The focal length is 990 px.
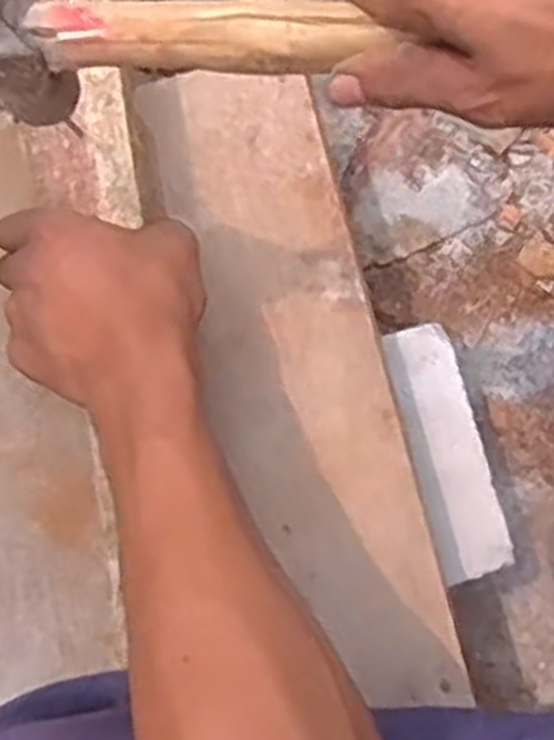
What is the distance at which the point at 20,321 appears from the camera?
0.48m

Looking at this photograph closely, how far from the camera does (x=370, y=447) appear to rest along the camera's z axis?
56.3cm

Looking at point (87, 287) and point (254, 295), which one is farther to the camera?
point (254, 295)

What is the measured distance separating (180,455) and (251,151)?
263 millimetres

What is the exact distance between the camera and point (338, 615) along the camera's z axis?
54.8 cm

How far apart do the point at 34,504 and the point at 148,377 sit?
0.19 metres

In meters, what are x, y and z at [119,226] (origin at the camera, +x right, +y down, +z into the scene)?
(-0.079, -0.073, 0.490)

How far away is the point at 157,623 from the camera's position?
0.34 metres

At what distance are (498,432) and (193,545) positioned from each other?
0.42 meters

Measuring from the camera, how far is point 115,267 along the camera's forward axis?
0.47 m

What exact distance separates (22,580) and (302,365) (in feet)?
0.67

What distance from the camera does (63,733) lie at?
37.3 centimetres

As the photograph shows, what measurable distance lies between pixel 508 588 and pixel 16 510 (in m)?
0.35

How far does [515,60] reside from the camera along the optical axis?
290mm

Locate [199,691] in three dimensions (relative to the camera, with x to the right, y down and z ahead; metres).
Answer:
(-0.025, 0.102, 0.323)

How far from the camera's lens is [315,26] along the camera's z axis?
33.3cm

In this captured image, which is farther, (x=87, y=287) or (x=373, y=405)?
(x=373, y=405)

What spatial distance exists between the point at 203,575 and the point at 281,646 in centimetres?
3.6

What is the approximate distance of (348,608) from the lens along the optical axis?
552 mm

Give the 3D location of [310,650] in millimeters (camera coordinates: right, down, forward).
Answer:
(11, 95, 345)
